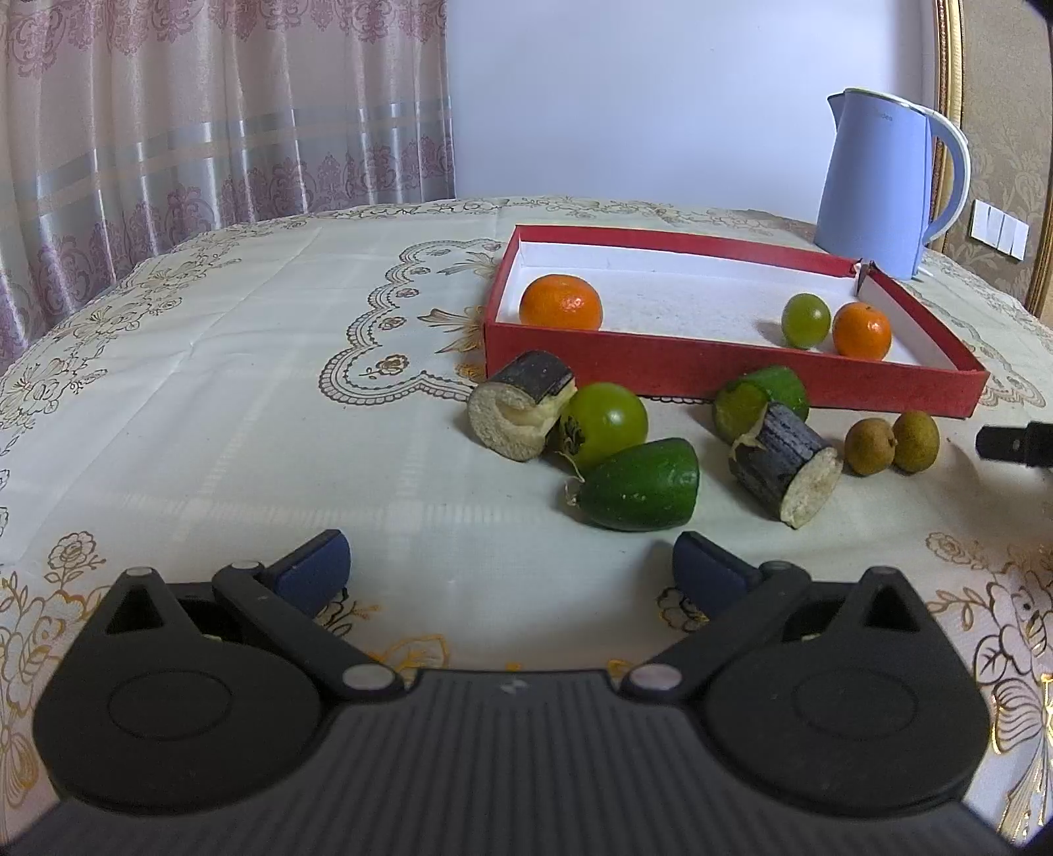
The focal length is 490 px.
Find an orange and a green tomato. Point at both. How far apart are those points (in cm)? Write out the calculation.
Orange: pixel (561, 301), depth ≈ 24.2 cm
Green tomato: pixel (606, 421), depth ≈ 16.9 cm
Gap across the image ≈ 6.0 cm
Depth gap = 24.2 − 16.9 = 7.3 cm
Total distance = √(gap across the image² + depth gap²) = √(6.0² + 7.3²) = 9.4 cm
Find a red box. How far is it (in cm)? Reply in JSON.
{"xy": [723, 375], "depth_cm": 20.9}
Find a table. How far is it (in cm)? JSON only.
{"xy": [197, 396], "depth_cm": 22.7}
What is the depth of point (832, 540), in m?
0.15
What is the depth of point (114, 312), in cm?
34.7
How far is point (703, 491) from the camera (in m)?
0.17
